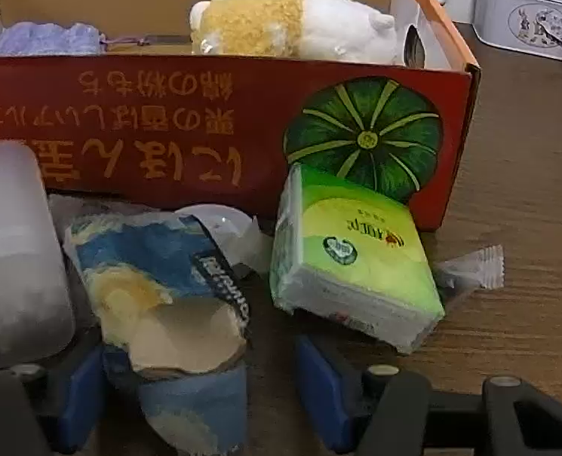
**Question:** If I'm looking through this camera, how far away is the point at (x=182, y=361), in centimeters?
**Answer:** Approximately 12.7 centimeters.

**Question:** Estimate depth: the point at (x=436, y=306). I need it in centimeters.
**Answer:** Its depth is about 16.5 centimeters.

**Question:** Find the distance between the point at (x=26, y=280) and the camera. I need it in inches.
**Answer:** It's 5.8 inches away.

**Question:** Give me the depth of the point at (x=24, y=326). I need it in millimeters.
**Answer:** The depth is 154 millimeters.

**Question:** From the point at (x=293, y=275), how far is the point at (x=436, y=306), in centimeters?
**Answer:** Close to 4.5 centimeters.

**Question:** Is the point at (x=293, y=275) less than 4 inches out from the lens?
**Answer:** No

